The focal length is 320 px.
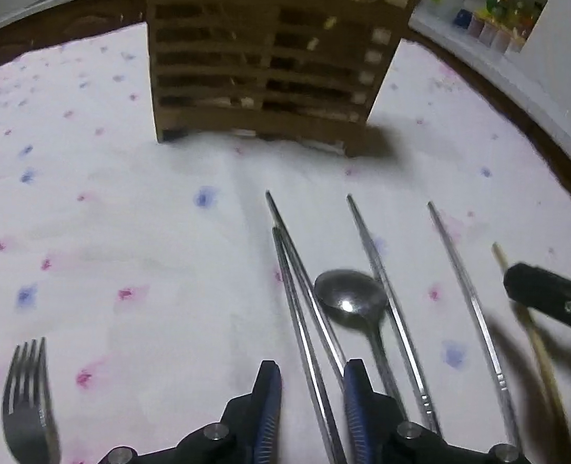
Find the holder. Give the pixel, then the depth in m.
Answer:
[264, 64], 0.164 m

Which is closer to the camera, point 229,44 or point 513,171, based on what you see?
point 229,44

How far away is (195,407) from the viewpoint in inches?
3.89

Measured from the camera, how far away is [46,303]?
0.371ft

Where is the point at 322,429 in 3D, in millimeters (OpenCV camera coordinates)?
(12, 70, 100)

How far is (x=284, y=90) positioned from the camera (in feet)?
0.592

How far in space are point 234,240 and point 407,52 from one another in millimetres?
455

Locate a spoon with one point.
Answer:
(351, 296)

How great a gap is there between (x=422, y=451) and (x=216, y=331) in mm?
87

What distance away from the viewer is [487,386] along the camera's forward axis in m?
0.117

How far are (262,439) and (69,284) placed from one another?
108mm

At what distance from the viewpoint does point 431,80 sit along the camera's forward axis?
0.368 metres

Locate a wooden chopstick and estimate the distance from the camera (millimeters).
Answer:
[538, 343], 131 millimeters

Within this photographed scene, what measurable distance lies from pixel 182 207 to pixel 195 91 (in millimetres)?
72

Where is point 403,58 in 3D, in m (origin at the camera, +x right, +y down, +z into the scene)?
(0.164, -0.263, 0.406)

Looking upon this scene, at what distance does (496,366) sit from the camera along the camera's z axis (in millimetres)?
124

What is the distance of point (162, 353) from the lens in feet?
0.360

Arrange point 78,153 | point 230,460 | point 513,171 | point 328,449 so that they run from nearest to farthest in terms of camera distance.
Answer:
point 230,460
point 328,449
point 78,153
point 513,171

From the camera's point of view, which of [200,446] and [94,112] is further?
[94,112]

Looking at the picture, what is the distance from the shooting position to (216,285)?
0.133m
